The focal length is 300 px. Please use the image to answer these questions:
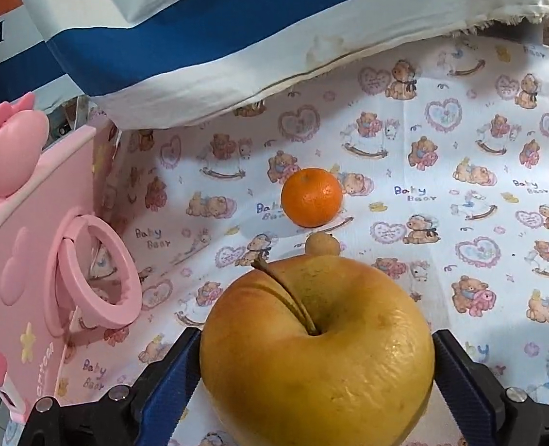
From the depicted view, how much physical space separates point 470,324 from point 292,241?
14.6 centimetres

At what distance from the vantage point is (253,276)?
106mm

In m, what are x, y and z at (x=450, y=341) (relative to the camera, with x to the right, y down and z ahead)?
(0.060, 0.041, 0.084)

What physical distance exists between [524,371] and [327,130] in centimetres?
23.1

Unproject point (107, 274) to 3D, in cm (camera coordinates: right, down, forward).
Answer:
(-19.0, 5.3, 29.4)

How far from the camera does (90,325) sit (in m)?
0.224

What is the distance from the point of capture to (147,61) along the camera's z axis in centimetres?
16.7

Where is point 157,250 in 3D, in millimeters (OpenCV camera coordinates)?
(-125, 26, 298)

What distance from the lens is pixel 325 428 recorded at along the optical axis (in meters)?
0.065

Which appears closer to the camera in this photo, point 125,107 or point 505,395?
point 505,395

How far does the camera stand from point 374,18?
157mm

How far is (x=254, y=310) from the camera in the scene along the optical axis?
0.302 ft

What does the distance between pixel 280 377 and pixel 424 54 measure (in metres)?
0.256

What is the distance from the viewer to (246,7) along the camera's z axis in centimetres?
16.7

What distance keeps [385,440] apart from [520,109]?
0.975 ft

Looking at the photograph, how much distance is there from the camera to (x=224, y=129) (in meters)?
0.257

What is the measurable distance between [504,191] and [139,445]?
31.6cm

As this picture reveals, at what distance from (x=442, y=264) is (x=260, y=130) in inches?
7.17

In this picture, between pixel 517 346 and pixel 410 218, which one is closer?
pixel 517 346

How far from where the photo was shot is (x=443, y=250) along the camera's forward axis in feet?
0.608

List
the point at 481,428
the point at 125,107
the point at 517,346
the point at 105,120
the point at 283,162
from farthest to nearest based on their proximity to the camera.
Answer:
1. the point at 283,162
2. the point at 105,120
3. the point at 125,107
4. the point at 517,346
5. the point at 481,428

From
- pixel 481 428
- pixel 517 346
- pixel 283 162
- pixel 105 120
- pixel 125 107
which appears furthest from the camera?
pixel 283 162

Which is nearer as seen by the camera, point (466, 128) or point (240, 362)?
point (240, 362)
